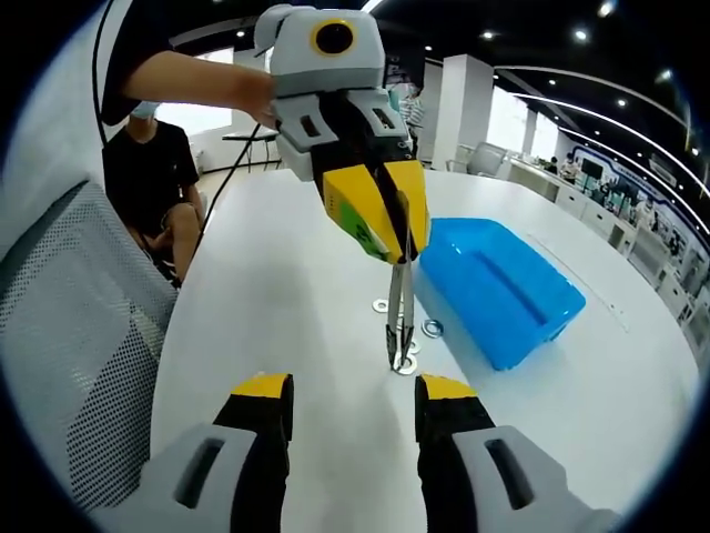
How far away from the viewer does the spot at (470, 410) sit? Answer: 6.9 centimetres
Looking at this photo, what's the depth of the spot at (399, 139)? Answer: 11.7 centimetres
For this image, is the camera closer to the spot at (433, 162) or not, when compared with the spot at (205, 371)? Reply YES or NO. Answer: NO
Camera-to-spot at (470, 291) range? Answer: 18.0 centimetres
